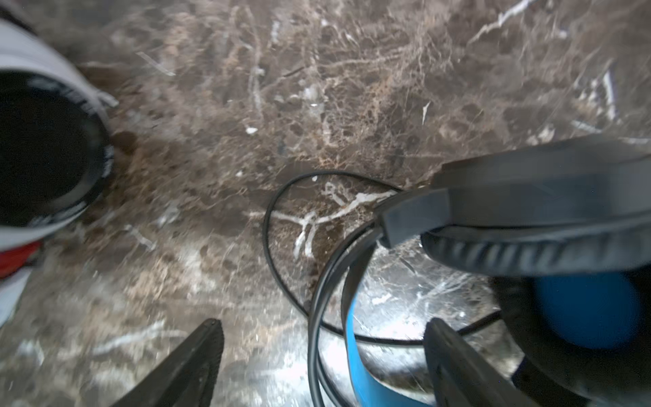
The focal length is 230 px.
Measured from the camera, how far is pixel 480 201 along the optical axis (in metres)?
0.107

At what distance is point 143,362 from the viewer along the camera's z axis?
15.7 centimetres

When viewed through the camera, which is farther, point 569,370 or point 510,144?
point 510,144

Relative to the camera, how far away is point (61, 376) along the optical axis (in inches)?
5.97

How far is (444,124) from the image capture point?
18.3 centimetres

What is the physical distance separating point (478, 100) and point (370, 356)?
20.9 cm

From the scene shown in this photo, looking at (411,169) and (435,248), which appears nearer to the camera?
(435,248)

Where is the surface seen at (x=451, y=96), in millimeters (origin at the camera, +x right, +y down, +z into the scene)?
(103, -80, 184)

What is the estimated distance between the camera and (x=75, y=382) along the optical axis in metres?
0.152

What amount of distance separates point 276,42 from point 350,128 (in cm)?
8.1

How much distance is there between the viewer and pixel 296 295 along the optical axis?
0.169 meters

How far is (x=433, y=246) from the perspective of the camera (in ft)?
0.403

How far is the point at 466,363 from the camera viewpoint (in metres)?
0.070

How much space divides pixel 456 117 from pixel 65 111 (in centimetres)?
24.5

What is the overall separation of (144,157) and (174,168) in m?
0.021

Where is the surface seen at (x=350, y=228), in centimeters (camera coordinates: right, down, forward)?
(2.1, 1.8, 17.4)

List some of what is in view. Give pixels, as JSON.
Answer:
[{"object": "black cord", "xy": [265, 226]}]
